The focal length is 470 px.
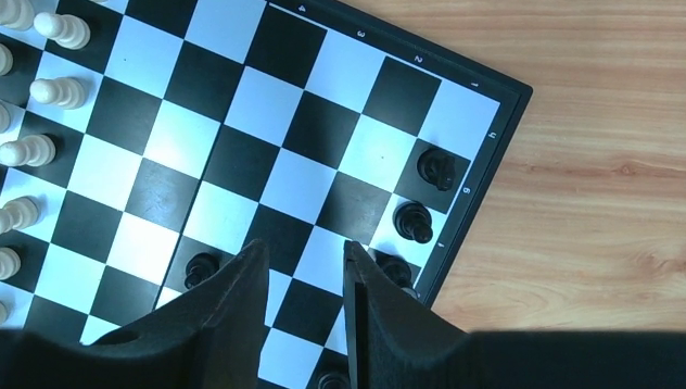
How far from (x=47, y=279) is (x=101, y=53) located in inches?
4.93

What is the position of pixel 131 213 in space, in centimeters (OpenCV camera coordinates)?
(-11.2, 1.0, 24.2)

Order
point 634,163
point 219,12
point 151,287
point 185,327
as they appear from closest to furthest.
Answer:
point 185,327 → point 219,12 → point 151,287 → point 634,163

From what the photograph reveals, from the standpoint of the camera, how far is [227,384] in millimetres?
86

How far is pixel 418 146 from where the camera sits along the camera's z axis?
0.245 m

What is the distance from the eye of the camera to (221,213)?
245 mm

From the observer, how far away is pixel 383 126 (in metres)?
0.242

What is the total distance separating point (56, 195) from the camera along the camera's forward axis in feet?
0.782

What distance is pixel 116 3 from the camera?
0.223m

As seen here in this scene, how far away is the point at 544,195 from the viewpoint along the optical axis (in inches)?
10.67

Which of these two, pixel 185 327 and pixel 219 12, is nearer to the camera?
pixel 185 327

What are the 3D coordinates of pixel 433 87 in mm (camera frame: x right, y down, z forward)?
(46, -55, 240)

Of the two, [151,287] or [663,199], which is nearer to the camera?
[151,287]

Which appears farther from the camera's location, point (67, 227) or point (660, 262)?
point (660, 262)

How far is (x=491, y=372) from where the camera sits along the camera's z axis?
32 mm

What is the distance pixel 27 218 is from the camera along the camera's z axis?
23.3 centimetres

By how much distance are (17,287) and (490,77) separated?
0.276 meters

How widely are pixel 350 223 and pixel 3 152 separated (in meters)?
0.169

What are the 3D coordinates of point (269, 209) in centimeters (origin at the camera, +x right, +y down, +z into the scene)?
(-3.9, 0.8, 24.6)

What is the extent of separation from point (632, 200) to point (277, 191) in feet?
0.668

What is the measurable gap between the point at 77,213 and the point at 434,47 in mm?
205

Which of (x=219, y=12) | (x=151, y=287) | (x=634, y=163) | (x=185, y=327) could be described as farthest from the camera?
(x=634, y=163)

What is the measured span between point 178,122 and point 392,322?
7.44 inches
